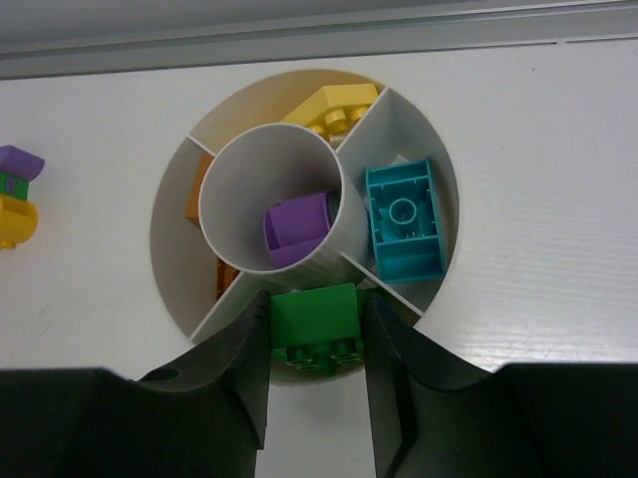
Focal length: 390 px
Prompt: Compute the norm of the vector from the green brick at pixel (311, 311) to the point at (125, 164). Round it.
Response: I get 27 cm.

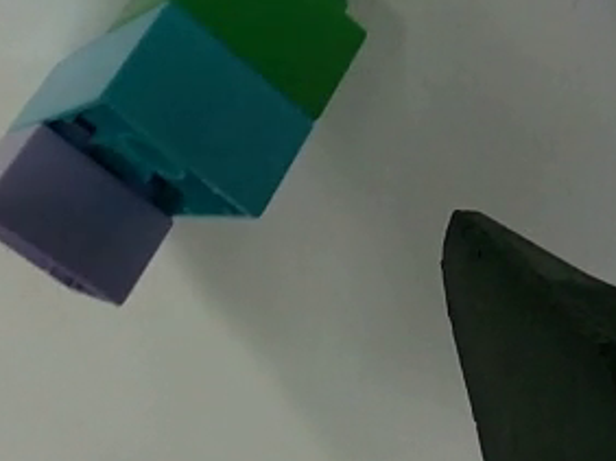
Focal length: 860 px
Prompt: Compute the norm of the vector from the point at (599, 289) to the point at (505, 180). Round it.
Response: I get 8 cm.

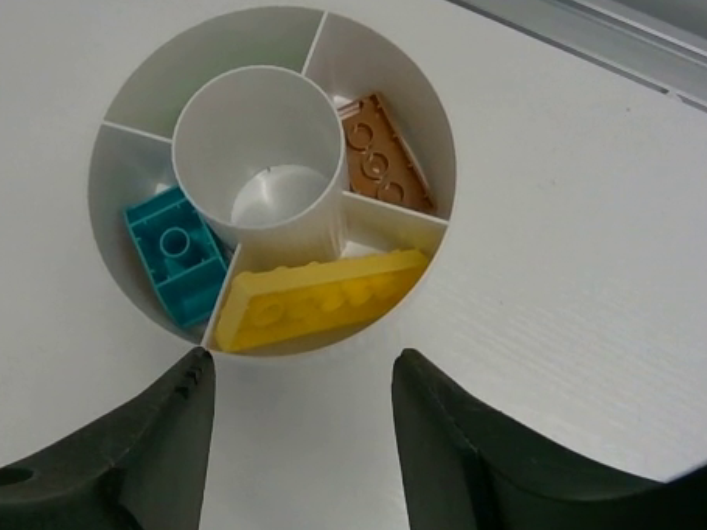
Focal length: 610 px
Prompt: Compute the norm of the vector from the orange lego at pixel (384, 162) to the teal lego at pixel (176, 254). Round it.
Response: I get 11 cm.

